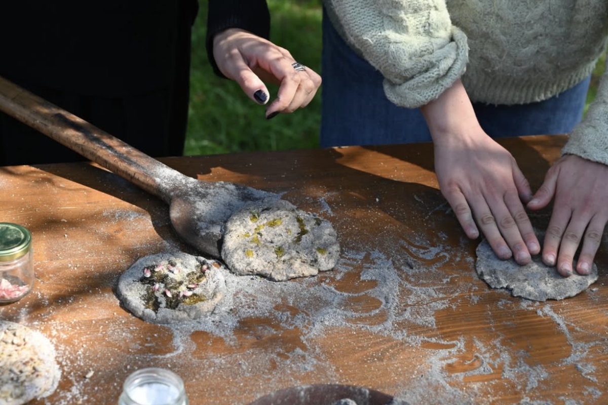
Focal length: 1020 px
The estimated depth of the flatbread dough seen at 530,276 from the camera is 115.6 cm.
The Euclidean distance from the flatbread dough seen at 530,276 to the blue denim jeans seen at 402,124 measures 38.4 cm.
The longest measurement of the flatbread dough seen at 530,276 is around 12.8 cm.
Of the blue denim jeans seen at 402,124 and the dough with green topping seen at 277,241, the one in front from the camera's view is the dough with green topping.
